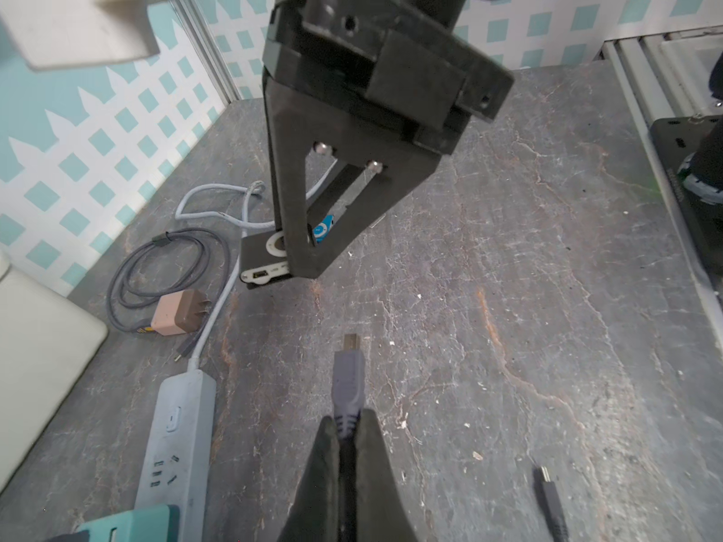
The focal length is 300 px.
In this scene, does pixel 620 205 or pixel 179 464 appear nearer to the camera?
pixel 179 464

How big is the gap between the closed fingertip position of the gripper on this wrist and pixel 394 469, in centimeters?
16.6

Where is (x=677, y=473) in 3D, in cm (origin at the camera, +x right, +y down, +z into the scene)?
(19.7, 11.9, 20.5)

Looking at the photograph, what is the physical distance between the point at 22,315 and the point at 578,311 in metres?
0.502

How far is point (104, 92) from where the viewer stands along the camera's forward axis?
1.534 feet

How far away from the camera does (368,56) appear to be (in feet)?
0.247

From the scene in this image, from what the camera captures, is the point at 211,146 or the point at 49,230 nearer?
the point at 49,230

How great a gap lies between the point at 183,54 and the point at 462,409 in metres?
0.765

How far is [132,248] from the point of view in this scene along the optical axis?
1.452 feet

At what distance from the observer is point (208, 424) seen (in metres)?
0.266

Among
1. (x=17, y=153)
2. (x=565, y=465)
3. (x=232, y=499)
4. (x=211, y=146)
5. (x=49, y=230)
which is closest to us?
(x=565, y=465)

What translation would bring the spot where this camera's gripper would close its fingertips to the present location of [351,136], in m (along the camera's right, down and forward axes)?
(0.001, -0.090, 0.005)

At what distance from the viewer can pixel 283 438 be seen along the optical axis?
10.11 inches

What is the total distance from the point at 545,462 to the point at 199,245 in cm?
43.1

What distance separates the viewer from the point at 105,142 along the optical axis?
0.475m

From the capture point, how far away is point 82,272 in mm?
464

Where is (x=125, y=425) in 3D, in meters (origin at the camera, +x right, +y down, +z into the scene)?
(-0.233, 0.142, 0.290)

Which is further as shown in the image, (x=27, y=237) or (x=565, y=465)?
(x=27, y=237)

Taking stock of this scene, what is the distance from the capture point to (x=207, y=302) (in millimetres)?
351

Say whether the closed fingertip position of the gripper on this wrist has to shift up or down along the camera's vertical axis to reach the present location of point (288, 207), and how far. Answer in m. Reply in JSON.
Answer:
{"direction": "up", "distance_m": 0.071}

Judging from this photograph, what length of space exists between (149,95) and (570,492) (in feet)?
2.510

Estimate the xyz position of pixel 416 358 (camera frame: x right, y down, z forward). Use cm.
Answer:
(4.8, 7.2, 27.4)

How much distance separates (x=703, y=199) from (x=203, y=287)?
1.729 feet

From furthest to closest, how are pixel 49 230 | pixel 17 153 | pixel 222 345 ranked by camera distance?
1. pixel 49 230
2. pixel 17 153
3. pixel 222 345

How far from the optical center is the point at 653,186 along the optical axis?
1.066 ft

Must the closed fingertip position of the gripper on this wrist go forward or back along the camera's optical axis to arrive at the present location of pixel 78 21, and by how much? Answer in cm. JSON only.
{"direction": "back", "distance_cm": 2.1}

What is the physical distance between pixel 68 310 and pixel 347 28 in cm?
40.0
